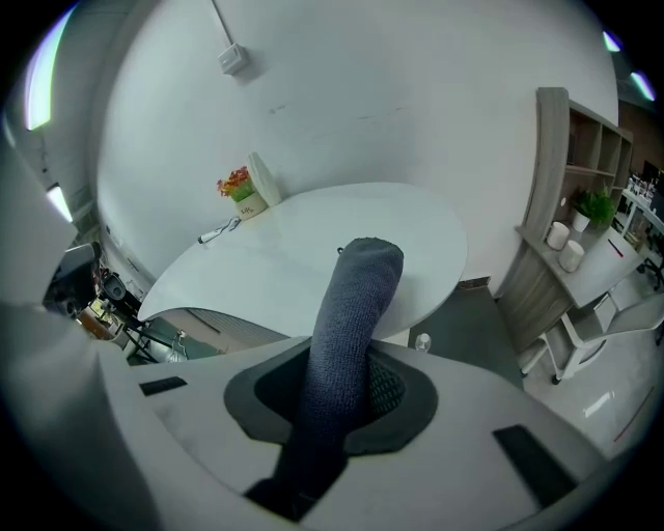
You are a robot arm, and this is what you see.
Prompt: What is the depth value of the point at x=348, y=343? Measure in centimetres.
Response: 7.9 cm

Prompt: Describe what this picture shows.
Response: A wide fisheye view of an office-like room with a white table against a wall, a pot of orange flowers on it, a wooden shelf unit to the right, and a dark fabric-covered object sticking up in front.

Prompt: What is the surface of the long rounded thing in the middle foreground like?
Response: It has a fuzzy, knitted-looking texture.

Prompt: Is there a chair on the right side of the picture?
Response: Yes, a white one.

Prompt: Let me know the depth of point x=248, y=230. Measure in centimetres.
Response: 45.6 cm

